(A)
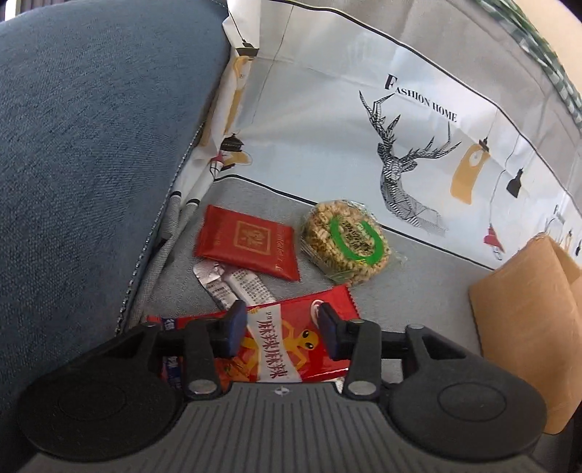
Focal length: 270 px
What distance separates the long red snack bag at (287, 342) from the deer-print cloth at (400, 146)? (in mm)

Just about 324 millimeters.

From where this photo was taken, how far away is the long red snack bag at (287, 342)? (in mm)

155 millimeters or so.

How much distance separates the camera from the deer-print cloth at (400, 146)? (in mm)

Maybe 348 millimeters.

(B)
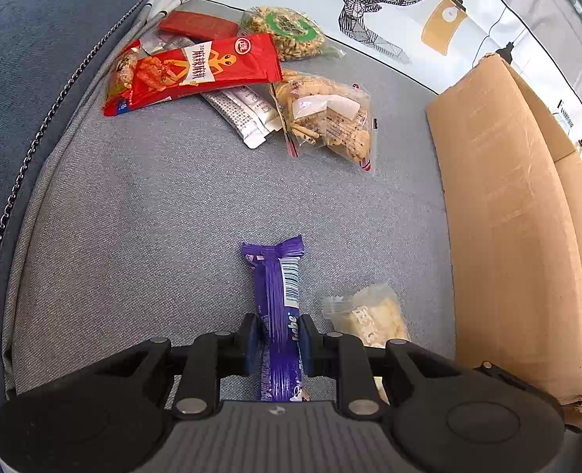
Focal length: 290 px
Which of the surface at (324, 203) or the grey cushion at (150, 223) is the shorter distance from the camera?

The nearer one is the grey cushion at (150, 223).

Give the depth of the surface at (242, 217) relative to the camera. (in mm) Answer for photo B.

The camera is 188 millimeters from the surface at (242, 217).

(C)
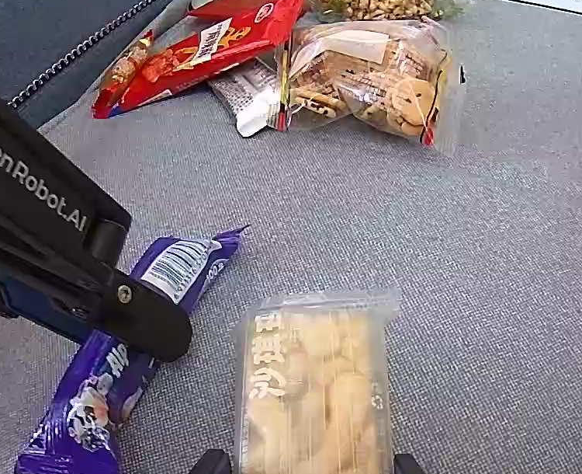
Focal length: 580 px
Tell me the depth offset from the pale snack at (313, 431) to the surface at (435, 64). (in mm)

It's 130 millimeters farther away.

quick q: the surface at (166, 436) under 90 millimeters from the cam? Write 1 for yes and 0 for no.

0

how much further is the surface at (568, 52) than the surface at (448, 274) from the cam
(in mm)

Approximately 108 millimeters.

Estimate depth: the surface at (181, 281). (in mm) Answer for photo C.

The camera is 205 millimeters from the surface at (181, 281).

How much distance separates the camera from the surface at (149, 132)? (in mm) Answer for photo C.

Estimated at 319 millimeters.

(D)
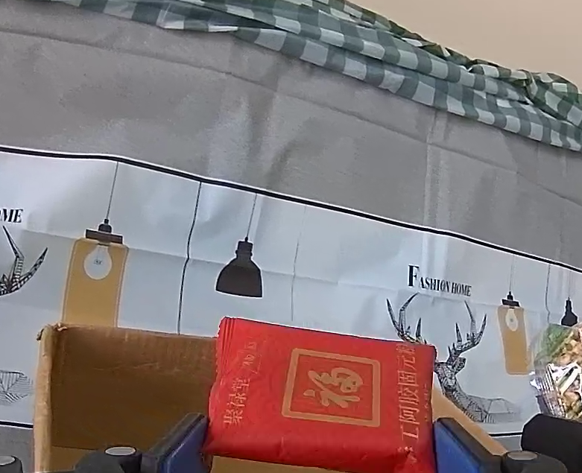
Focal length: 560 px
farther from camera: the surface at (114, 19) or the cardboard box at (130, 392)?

The surface at (114, 19), it's more distant.

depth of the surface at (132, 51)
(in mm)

I'd say 573 millimeters.

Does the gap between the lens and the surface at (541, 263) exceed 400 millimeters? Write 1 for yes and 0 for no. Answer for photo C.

0

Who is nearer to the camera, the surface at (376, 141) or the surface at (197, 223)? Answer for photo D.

The surface at (197, 223) is closest.

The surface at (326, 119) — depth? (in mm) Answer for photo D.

687 millimeters.

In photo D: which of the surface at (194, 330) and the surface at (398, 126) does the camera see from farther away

The surface at (398, 126).

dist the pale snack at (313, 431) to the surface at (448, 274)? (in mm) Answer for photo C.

About 102 millimeters.

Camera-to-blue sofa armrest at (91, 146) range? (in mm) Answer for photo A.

Roughly 75 millimeters from the viewpoint.

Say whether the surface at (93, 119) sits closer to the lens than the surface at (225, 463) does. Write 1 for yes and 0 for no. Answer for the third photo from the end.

0

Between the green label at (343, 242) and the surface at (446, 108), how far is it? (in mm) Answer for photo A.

About 306 millimeters, straight-line.

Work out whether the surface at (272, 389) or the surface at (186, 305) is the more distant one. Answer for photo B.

The surface at (186, 305) sits farther back.

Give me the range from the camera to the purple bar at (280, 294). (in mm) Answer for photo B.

The depth is 146 millimeters.

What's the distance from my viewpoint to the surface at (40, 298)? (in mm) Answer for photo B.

Around 122 millimeters.

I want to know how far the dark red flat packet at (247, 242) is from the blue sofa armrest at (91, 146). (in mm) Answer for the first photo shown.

About 140 millimeters apart.

